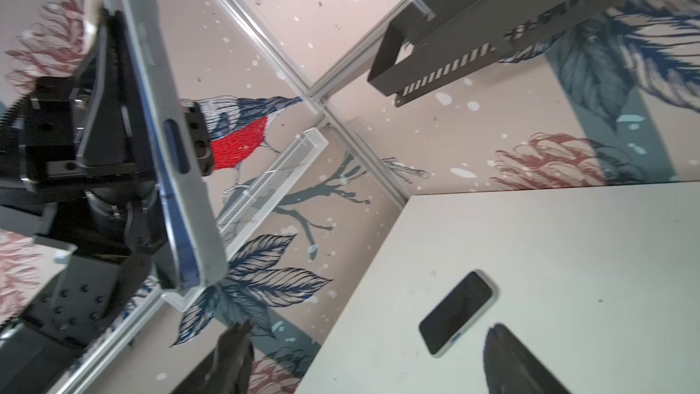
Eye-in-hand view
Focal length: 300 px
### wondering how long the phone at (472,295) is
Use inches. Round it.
About 6 inches

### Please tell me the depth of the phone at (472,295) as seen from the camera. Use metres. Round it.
About 0.52 metres

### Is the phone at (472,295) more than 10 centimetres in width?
No

